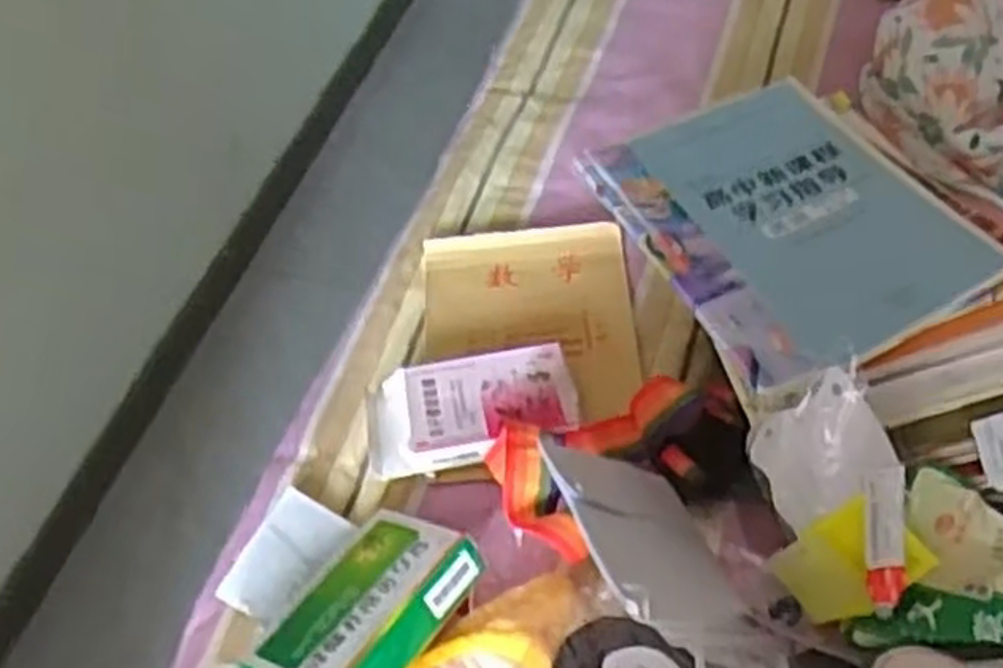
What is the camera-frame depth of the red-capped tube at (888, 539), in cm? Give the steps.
Edge pixels: (883, 467), (887, 615)
True size across the line of sight ≈ 10.4 cm
Apparent size = √((887 − 883)² + (615 − 467)²) = 148 px
Focal length ≈ 1060 px
Depth = focal length × true size / apparent size = 1060 × 10.4 / 148 = 74.5 cm
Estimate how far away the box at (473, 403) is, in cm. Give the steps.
Edge pixels: (370, 431), (577, 393)
True size across the line of sight ≈ 17.9 cm
Apparent size = √((577 − 370)² + (431 − 393)²) = 210 px
Depth = focal length × true size / apparent size = 1060 × 17.9 / 210 = 90.4 cm
